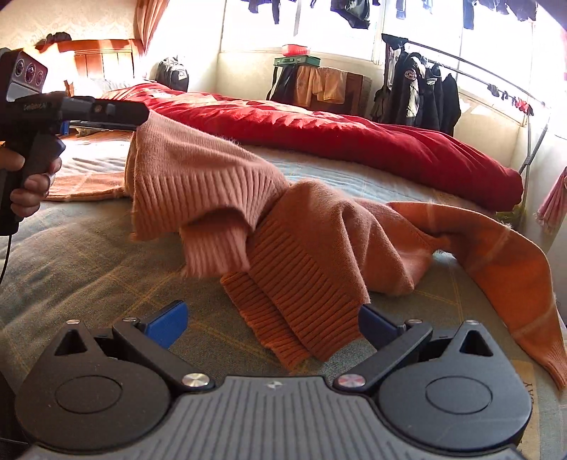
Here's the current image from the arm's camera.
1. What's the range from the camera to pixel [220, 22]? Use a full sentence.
Pixel [220, 22] is at a depth of 79.3 inches.
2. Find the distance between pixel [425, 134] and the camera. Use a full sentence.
Along the camera's viewing axis, pixel [425, 134] is 28.3 inches out.
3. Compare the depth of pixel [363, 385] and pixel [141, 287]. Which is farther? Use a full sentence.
Comparing pixel [141, 287] and pixel [363, 385], the more distant object is pixel [141, 287].
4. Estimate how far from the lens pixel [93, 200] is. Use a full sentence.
The z-distance from the camera to pixel [93, 200] is 15.0 inches.
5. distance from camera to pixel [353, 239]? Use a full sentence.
The photo places pixel [353, 239] at a depth of 9.0 inches.
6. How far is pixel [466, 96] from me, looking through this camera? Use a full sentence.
As far as I can tell, pixel [466, 96] is 64.9 inches from the camera.
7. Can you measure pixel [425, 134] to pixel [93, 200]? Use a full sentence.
The segment joining pixel [425, 134] and pixel [93, 200] has a length of 36.6 inches.
